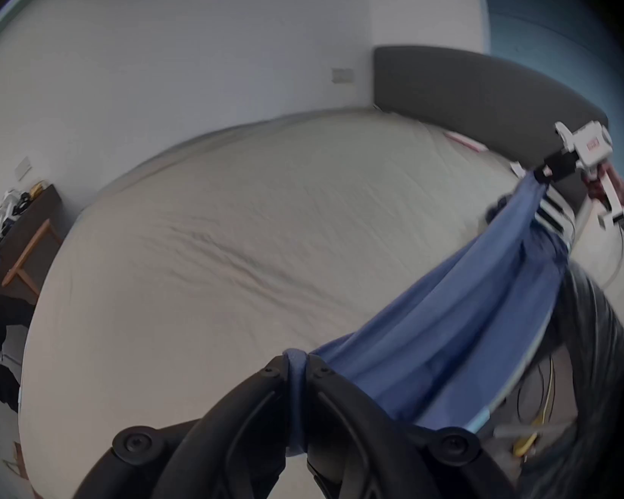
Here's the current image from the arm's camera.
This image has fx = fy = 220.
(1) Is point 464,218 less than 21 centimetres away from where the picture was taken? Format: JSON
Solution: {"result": false}
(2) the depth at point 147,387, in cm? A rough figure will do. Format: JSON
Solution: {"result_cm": 18}
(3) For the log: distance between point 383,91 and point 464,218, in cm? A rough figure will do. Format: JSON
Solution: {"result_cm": 134}
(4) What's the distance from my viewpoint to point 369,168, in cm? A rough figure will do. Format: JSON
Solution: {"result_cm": 53}
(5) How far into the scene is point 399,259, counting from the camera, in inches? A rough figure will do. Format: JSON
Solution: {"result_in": 12}
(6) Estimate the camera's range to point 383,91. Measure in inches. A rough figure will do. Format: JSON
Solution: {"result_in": 47}
